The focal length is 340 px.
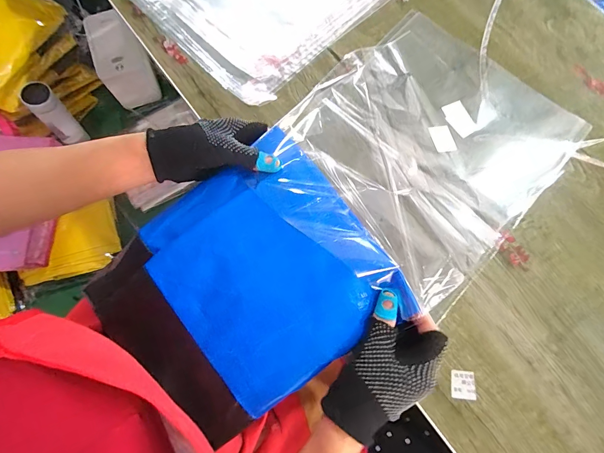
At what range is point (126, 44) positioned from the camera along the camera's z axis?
2.799ft

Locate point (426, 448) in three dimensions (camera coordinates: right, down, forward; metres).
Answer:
(0.145, 0.259, 0.400)

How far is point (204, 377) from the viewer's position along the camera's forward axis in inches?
13.28

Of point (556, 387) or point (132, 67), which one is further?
point (132, 67)

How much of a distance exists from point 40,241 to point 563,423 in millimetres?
980

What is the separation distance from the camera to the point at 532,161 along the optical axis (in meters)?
0.460

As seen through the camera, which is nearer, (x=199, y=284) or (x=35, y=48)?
(x=199, y=284)

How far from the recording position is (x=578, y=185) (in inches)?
17.79

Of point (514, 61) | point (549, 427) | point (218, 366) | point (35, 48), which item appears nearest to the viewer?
point (218, 366)

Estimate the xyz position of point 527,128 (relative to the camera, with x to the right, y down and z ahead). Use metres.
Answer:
(0.310, -0.135, 0.472)

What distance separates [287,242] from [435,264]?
5.82 inches

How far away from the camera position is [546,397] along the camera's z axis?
1.283 ft

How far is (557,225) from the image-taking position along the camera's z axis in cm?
44.1

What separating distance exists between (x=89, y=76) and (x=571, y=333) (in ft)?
3.840

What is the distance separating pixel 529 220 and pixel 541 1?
1.178 feet

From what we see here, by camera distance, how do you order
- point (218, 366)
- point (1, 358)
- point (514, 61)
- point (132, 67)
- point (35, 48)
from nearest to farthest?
point (1, 358) < point (218, 366) < point (514, 61) < point (35, 48) < point (132, 67)

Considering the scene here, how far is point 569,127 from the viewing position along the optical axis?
47.1cm

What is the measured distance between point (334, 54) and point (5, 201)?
1.447 ft

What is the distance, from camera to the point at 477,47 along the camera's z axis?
50.5 cm

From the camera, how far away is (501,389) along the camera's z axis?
0.394 meters

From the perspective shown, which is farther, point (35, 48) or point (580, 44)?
point (35, 48)

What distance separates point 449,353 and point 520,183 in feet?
0.795

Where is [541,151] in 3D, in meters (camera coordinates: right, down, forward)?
(0.324, -0.101, 0.463)
